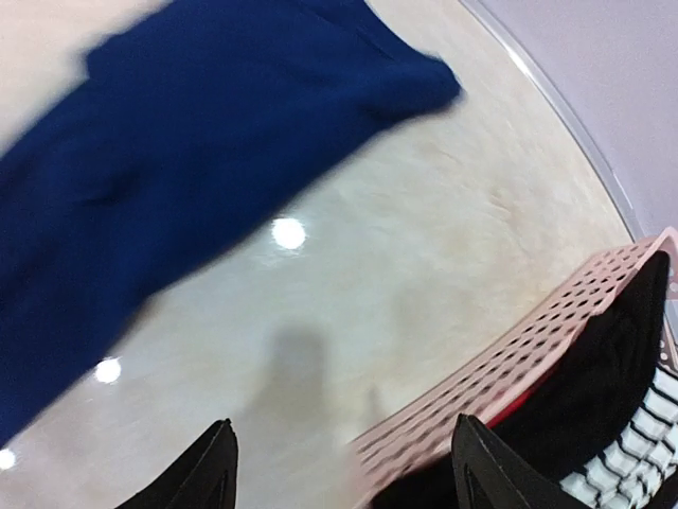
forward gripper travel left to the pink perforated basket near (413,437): 2.7 inches
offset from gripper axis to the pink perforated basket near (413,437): Right: 1.7 inches, down: 3.8 inches
